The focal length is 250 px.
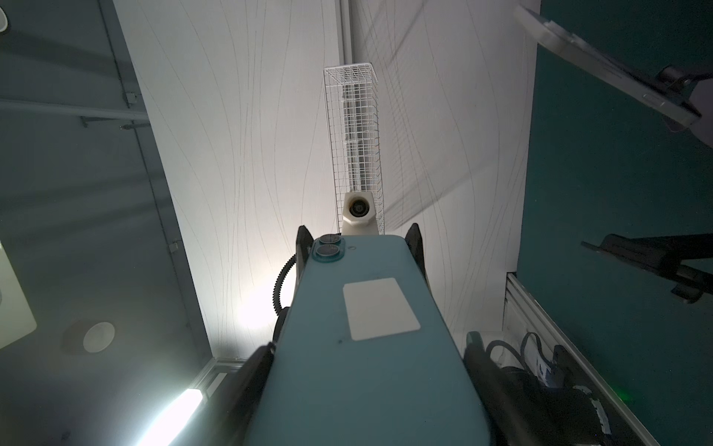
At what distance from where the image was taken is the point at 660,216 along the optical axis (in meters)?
0.27

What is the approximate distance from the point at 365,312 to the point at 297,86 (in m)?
0.63

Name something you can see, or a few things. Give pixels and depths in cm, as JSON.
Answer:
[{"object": "teal phone", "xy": [338, 301], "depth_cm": 11.3}]

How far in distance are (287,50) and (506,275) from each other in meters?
0.76

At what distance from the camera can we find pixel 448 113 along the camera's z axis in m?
0.58

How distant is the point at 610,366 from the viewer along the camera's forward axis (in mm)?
345

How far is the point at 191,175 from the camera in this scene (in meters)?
0.70

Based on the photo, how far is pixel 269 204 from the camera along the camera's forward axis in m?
0.69

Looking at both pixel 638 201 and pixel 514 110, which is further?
pixel 514 110

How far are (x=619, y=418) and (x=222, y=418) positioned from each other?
48.8cm

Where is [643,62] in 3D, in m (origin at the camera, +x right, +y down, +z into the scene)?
(0.312, -0.162, 0.283)

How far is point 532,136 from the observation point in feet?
1.71

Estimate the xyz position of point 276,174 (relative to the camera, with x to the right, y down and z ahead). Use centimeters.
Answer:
(-24.8, -10.0, 66.8)

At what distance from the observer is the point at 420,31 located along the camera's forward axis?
0.55m

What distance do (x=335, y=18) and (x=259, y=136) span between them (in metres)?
0.32

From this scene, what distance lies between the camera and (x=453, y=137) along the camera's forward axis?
0.59 meters

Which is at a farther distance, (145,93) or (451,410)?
(145,93)

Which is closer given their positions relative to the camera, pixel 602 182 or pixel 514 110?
pixel 602 182
